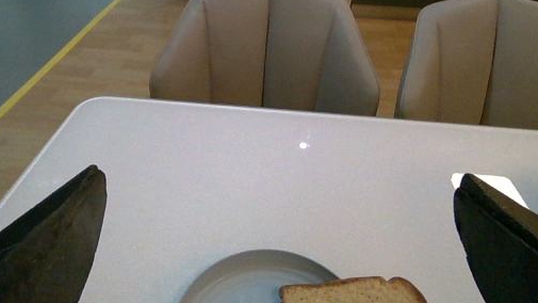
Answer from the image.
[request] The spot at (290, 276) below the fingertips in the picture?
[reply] Yes.
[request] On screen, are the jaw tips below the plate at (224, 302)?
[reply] No.
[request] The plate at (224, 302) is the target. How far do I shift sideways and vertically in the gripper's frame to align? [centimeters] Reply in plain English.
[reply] In the gripper's frame, pointing the fingers straight at the plate at (224, 302) calls for a shift of 2.4 centimeters to the left and 34.6 centimeters down.
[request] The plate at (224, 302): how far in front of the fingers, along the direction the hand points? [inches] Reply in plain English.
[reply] Counting only the direction the gripper points, the plate at (224, 302) is ahead of the jaw tips by 7.9 inches.
